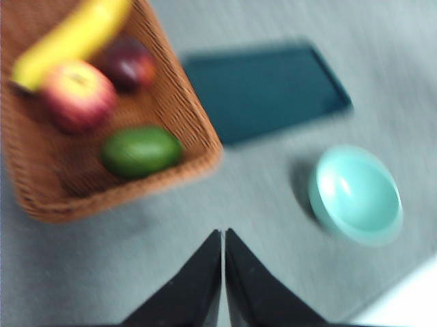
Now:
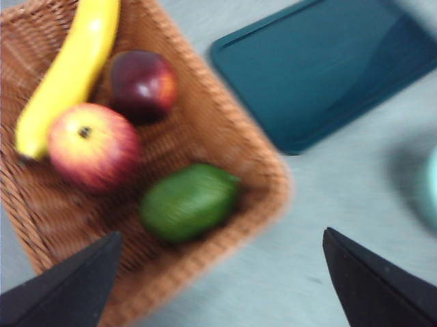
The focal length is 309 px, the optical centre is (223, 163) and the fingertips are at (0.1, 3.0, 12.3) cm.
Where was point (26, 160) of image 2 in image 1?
[16, 89]
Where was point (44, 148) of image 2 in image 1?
[37, 82]
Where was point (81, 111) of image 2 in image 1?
[78, 63]
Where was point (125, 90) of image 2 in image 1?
[115, 62]
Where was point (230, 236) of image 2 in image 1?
[169, 175]
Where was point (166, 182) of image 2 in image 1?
[129, 131]
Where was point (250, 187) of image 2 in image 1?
[191, 151]
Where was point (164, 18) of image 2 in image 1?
[156, 25]
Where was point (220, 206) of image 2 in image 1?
[166, 156]
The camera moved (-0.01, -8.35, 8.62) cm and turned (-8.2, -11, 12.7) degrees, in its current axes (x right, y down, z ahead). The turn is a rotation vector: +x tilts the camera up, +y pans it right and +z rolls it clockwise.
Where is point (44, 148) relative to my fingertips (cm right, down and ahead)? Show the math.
Same point in image 1: (37, 82)
Lens distortion: small
Corrected for the turn = (37, 82) rotated by (8.2, 11, -12.7) degrees = (88, 78)
Disparity in y = 78 - 148 = -70 px
Pixels from centre = 78 - 163 = -85 px
Depth = (focal length · move down - pixels from centre · move ahead) / disparity = (309 · (-8.35) - (-85) · 8.62) / (-70) = (-2580.15 - (-732.7)) / (-70) = -1847.45 / (-70) = 26.4 cm
Right of the camera = (x - centre x) · depth / focal length = (44 - 223) · 26.4 / 309 = -15.3 cm
Down from the camera = (y - centre y) · depth / focal length = (148 - 163) · 26.4 / 309 = -1.3 cm
Offset = (right, down, depth) - fingertips = (-15.3, -1.3, 26.4) - (0.1, 3.0, 12.3) = (-15.4, -4.3, 14.1) cm
Between the fingers? no
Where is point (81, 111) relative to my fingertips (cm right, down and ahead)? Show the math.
Same point in image 1: (78, 63)
Lens distortion: small
Corrected for the turn = (78, 63) rotated by (8.2, 11, -12.7) degrees = (117, 49)
Disparity in y = 49 - 111 = -62 px
Pixels from centre = 49 - 163 = -114 px
Depth = (focal length · move down - pixels from centre · move ahead) / disparity = (309 · (-8.35) - (-114) · 8.62) / (-62) = (-2580.15 - (-982.68)) / (-62) = -1597.47 / (-62) = 25.8 cm
Right of the camera = (x - centre x) · depth / focal length = (81 - 223) · 25.8 / 309 = -11.9 cm
Down from the camera = (y - centre y) · depth / focal length = (111 - 163) · 25.8 / 309 = -4.3 cm
Offset = (right, down, depth) - fingertips = (-11.9, -4.3, 25.8) - (0.1, 3.0, 12.3) = (-12.0, -7.3, 13.5) cm
Between the fingers? no
